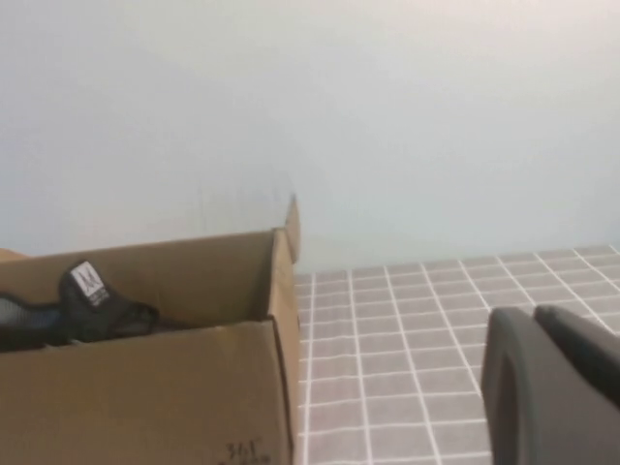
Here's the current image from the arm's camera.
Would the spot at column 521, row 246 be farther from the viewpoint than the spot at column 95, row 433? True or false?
True.
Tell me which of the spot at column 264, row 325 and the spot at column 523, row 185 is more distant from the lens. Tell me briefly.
The spot at column 523, row 185 is the more distant one.
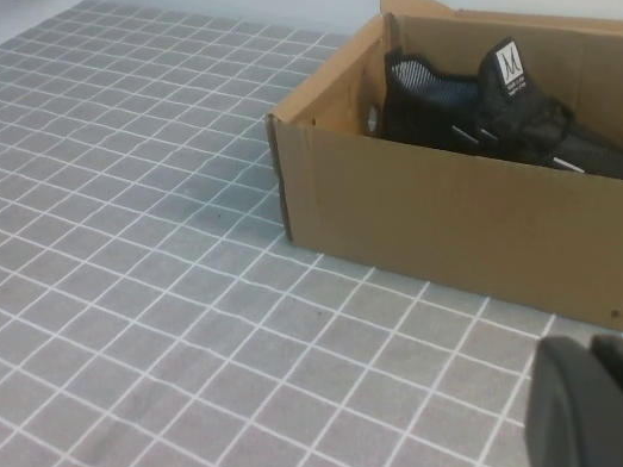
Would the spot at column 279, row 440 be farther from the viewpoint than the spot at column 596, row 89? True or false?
False.
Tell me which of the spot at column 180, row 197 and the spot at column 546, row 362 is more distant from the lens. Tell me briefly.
The spot at column 180, row 197 is the more distant one.
